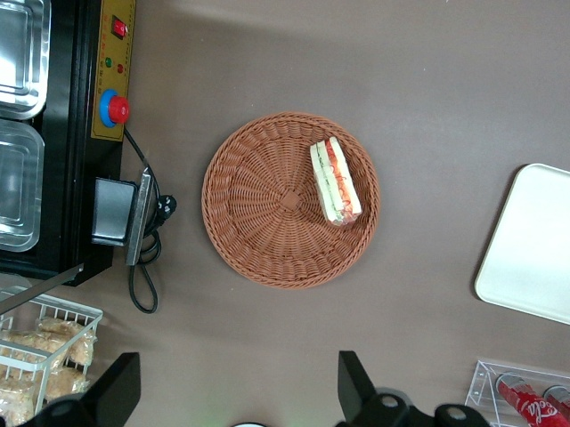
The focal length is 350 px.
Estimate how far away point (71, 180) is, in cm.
48.2
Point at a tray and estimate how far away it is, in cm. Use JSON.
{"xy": [533, 250], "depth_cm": 62.7}
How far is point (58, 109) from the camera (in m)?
0.456
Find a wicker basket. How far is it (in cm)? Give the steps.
Position in the image: (258, 240)
Endpoints: (201, 200), (379, 200)
Apparent size = 379 - 201 = 178 px
Real size ≈ 29.4 cm
Distance from the camera = focal length * real size / apparent size = 350 * 29.4 / 178 = 57.8 cm
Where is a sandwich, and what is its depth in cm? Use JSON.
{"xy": [336, 180], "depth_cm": 51.7}
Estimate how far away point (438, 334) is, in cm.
65.4
